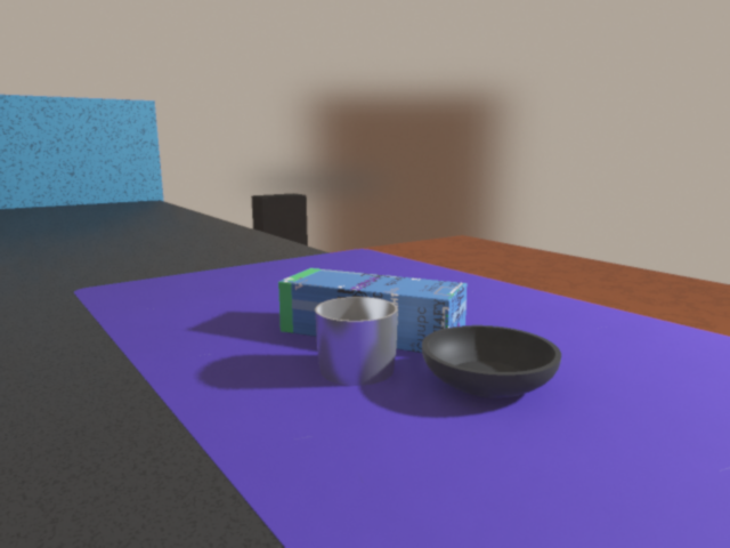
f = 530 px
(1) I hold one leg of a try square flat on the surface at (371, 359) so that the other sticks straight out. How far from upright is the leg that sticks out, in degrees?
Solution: 87
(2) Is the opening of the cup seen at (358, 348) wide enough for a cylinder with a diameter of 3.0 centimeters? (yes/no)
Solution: Yes
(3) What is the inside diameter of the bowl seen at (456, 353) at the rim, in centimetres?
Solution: 8.5
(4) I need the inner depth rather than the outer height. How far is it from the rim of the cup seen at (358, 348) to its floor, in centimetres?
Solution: 4.1
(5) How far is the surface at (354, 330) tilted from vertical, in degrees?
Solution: 0
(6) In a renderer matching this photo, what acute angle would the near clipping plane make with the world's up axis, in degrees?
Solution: 13
